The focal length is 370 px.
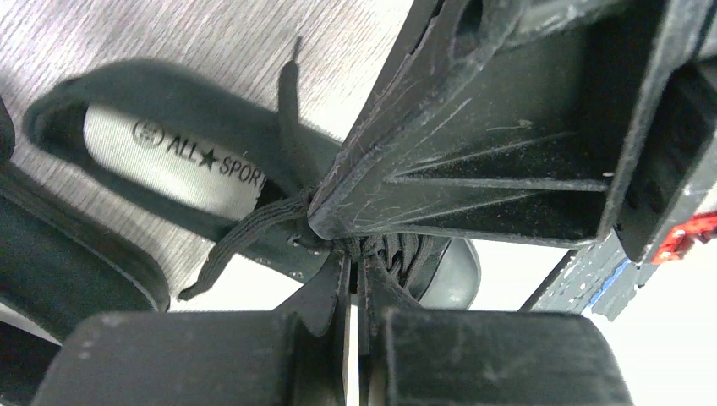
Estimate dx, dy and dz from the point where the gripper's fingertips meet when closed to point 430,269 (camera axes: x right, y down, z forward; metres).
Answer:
(0.046, 0.021, 0.069)

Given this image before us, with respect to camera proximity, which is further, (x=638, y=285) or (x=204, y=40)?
(x=638, y=285)

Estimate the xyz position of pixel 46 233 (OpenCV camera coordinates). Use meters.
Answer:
(-0.138, 0.013, 0.160)

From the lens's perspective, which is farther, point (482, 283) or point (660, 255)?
point (482, 283)

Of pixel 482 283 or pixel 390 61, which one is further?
pixel 482 283

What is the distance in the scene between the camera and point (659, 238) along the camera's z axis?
6.9cm

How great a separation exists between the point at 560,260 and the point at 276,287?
0.248m

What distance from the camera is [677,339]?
0.423 metres

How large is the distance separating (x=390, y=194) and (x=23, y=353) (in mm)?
171

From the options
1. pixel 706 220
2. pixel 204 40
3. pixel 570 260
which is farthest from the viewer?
pixel 570 260

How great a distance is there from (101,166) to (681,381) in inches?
25.58

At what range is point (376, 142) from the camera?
0.081m

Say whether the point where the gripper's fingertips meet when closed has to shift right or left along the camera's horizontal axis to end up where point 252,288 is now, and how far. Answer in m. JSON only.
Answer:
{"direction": "left", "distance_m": 0.065}

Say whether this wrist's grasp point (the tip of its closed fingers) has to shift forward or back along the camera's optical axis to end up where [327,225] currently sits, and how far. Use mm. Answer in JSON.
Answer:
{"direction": "back", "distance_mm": 38}

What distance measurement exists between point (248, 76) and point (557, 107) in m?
0.165

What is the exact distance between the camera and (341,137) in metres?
0.222

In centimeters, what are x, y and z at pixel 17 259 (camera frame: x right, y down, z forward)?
(-14.3, 2.3, 15.1)

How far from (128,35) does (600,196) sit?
0.669 feet

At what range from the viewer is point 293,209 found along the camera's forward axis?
0.464 feet

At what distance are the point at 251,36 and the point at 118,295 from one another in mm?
145

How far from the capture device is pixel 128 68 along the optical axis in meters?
0.150

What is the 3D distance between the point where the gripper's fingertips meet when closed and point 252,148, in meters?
0.059

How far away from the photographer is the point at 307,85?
0.207 m

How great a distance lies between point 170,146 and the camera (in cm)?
15.3

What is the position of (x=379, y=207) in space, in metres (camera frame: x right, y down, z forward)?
(0.006, 0.001, 0.103)

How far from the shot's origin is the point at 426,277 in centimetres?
21.9

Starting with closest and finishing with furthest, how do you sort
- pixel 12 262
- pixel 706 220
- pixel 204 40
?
pixel 706 220, pixel 12 262, pixel 204 40
